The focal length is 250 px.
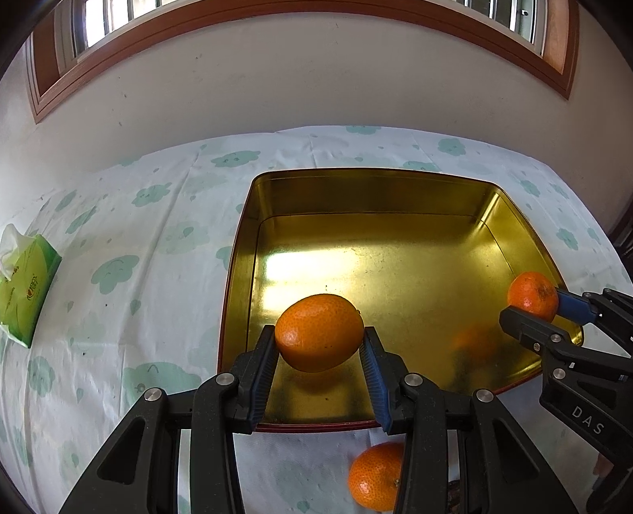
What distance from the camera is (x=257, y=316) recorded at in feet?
0.532

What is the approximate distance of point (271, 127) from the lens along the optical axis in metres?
0.465

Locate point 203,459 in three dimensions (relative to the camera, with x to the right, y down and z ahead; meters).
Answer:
(-0.027, 0.048, 0.040)

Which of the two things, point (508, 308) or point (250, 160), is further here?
point (250, 160)

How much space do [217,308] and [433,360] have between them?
0.155 metres

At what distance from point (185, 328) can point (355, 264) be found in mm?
137

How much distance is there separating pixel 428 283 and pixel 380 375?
12.3cm

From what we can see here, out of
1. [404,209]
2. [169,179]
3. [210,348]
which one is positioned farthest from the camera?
[169,179]

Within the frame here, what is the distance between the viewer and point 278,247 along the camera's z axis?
0.201m

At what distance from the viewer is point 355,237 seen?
0.208m

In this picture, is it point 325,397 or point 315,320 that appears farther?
point 325,397

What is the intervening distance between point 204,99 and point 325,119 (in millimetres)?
259

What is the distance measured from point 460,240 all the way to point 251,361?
0.695ft

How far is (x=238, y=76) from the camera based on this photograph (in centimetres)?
37.3

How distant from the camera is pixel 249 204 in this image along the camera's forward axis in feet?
0.566

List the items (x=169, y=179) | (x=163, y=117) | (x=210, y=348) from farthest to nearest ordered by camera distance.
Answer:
1. (x=163, y=117)
2. (x=169, y=179)
3. (x=210, y=348)

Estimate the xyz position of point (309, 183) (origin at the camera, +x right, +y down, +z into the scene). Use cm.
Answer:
(-0.6, -6.1, 20.0)

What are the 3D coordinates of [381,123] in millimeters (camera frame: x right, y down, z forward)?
(140, -295, 472)

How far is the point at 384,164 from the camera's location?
0.295 meters

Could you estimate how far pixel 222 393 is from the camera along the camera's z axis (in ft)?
0.216

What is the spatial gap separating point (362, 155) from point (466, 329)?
0.249 meters

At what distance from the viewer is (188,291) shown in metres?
0.175

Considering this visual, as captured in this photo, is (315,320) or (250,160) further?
(250,160)
